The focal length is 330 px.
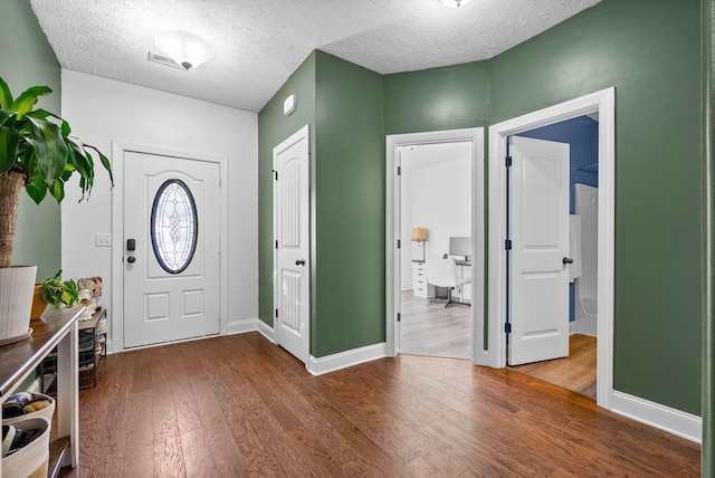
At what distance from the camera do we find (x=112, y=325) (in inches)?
126

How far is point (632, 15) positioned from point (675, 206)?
1.22 m

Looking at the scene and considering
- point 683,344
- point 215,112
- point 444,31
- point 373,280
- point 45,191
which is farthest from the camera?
point 215,112

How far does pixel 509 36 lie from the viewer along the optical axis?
2.54 m

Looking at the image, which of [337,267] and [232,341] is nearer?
[337,267]

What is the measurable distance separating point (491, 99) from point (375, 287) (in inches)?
77.4

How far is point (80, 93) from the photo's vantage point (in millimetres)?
3062

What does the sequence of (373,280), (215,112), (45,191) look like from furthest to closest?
1. (215,112)
2. (373,280)
3. (45,191)

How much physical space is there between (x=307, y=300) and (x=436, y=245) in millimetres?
4167

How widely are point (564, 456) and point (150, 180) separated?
4.05m

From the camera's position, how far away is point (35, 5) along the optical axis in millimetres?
2186

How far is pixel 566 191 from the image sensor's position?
305 cm

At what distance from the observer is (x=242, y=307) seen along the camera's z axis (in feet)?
12.9

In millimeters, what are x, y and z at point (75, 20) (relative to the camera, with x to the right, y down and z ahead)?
(-2031, -1573, 2344)

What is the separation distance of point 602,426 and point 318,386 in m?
1.84

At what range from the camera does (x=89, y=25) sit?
2.38m

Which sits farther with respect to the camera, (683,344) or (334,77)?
(334,77)

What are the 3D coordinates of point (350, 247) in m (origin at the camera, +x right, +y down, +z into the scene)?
(-0.07, 0.08, 2.93)

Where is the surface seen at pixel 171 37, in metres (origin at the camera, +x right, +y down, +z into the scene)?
(-1.37, -1.48, 2.39)

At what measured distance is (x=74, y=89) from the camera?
303 cm

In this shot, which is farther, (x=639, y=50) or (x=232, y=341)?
(x=232, y=341)

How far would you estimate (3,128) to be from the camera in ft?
3.28

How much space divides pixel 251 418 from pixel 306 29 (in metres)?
2.75
